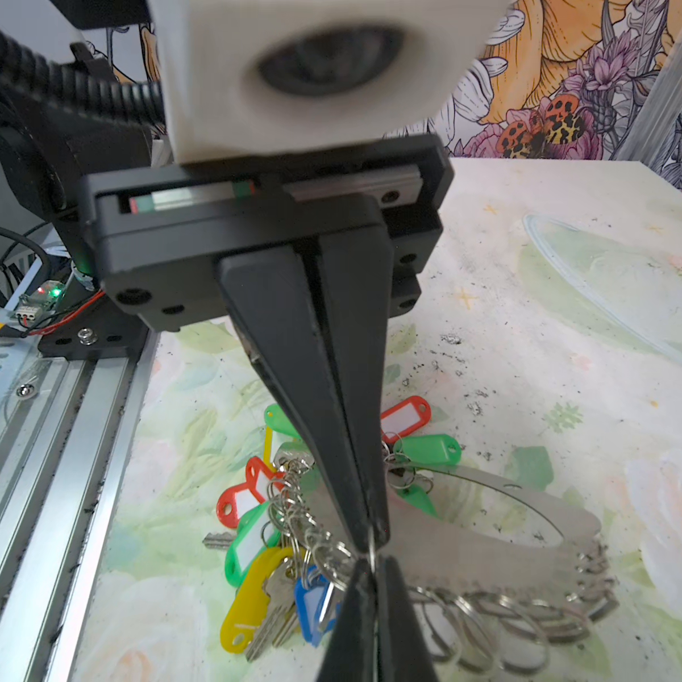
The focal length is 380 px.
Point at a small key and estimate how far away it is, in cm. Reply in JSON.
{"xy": [216, 541], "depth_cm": 21.9}
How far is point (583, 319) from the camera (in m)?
0.373
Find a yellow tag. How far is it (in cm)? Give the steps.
Position in the image: (246, 614)
Edges: (229, 651), (277, 548)
Size in pixels = sqrt((277 - 229)^2 + (651 - 548)^2) = 114 px
Physical size ≈ 5.3 cm
Depth = focal length * physical size / size in pixels = 380 * 5.3 / 114 = 17.7 cm
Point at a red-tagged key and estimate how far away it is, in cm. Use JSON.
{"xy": [406, 418], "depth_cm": 27.0}
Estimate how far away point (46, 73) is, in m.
0.084
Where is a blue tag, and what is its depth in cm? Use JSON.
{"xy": [307, 598], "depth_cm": 17.3}
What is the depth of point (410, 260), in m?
0.145
